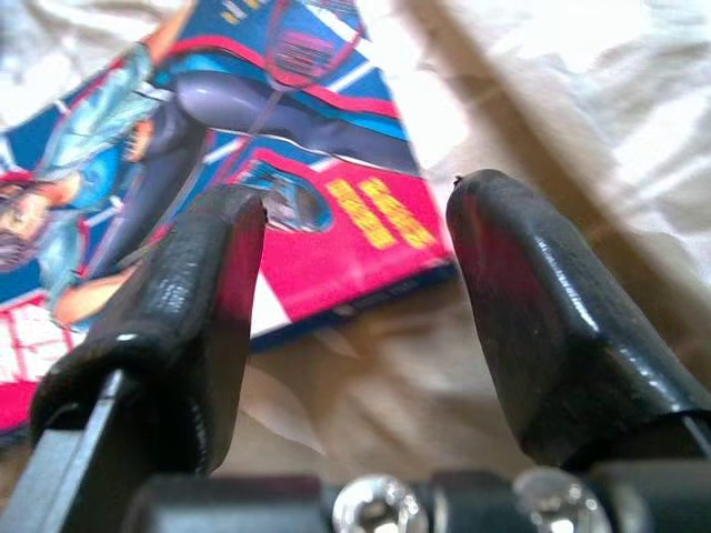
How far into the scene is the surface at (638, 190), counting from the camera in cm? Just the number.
10.6
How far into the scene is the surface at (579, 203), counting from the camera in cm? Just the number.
11.3
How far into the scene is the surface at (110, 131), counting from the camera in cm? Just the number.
19.3
